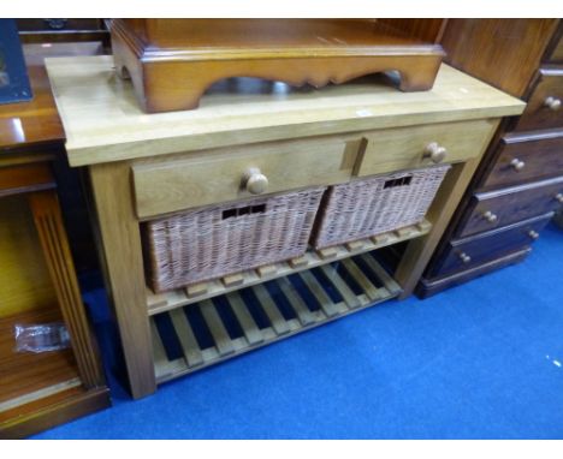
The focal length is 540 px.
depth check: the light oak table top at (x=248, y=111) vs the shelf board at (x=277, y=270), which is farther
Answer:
The shelf board is further away.
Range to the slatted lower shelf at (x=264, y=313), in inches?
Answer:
Around 71.6 inches.
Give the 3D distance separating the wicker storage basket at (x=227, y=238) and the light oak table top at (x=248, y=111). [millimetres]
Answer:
Best guess: 323 millimetres.
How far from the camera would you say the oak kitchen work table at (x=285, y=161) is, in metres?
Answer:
Around 1.186 metres.
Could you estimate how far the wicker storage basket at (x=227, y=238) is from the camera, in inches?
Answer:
Approximately 51.1 inches.
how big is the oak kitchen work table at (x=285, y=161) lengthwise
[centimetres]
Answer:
It's 100.6 centimetres long.
